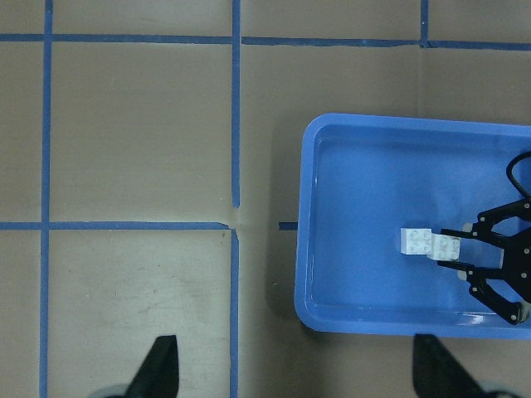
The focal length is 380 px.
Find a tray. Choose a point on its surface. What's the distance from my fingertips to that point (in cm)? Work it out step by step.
Where the fingertips would meet: pixel (297, 338), depth ≈ 16.0 cm
Tray: pixel (332, 248), depth ≈ 49.7 cm
Ahead = object depth − fingertip depth = 49.7 − 16.0 = 33.7 cm
Right of the fingertips ≈ 7.1 cm
Down from the fingertips ≈ 0.4 cm
Distance = √(ahead² + right² + down²) = √(33.7² + 7.1² + 0.4²) = 34.4 cm
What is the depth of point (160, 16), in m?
0.49
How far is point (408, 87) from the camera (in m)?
0.50
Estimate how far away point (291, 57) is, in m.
0.50
